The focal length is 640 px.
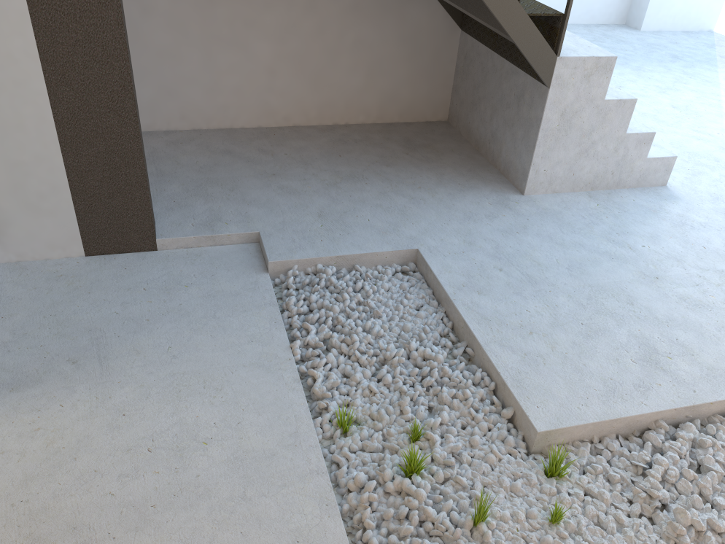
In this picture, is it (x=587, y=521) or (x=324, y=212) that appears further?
(x=324, y=212)

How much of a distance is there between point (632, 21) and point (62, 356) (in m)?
7.21

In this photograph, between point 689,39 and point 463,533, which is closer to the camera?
point 463,533

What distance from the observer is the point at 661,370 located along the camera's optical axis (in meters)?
2.41

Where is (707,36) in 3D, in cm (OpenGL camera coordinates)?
(377, 255, -730)

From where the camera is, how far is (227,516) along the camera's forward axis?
1.81 metres

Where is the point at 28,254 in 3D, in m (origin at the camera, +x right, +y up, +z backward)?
(-1.46, 0.07, -2.83)

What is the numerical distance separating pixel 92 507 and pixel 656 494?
171 centimetres

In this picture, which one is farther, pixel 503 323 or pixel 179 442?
pixel 503 323

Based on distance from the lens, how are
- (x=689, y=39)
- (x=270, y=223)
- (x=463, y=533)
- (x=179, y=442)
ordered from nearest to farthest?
(x=463, y=533) → (x=179, y=442) → (x=270, y=223) → (x=689, y=39)

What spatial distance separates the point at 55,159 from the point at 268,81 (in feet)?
5.58

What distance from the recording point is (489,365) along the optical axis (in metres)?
2.41

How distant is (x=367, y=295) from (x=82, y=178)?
1284 mm

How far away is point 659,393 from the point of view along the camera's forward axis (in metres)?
2.30

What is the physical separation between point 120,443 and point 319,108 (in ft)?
9.09

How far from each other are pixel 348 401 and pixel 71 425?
92cm

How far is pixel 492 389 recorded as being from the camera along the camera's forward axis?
234 centimetres

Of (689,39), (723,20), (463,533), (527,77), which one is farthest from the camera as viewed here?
(723,20)

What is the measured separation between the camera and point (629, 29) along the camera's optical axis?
7.33 m

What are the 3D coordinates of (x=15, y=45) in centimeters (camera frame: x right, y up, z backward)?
(-125, 81, -241)

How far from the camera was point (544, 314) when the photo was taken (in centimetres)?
266

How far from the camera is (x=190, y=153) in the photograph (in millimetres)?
3779

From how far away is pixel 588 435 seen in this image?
7.16ft
